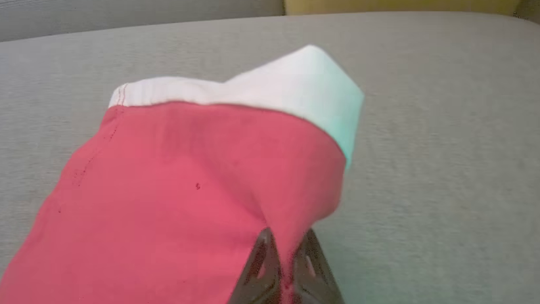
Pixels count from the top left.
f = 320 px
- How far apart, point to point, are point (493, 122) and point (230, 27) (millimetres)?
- ~246 millimetres
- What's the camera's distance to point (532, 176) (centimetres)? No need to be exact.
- The camera is 22 centimetres from point (532, 176).
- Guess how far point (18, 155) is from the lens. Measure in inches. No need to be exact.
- I'd estimate 9 inches.
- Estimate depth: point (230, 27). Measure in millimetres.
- Around 337 millimetres.
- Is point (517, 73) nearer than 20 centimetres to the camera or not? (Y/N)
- N
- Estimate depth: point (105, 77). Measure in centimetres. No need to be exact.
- 30 centimetres from the camera.
